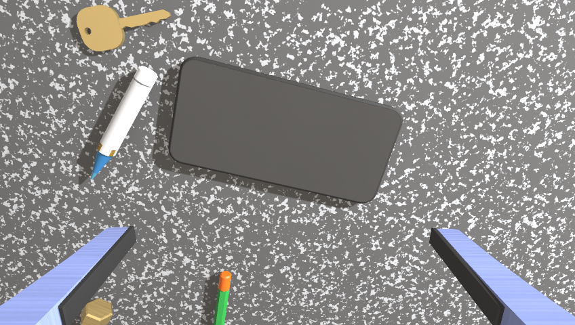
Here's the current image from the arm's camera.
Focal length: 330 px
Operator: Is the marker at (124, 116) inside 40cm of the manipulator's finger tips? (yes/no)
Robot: yes
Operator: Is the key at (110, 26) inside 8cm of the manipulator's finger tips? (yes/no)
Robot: no
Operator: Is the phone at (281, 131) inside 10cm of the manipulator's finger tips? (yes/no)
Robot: no
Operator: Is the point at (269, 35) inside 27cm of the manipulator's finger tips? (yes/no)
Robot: yes
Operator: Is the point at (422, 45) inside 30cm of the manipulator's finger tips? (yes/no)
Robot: yes
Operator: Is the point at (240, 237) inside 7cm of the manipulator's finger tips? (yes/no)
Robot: no
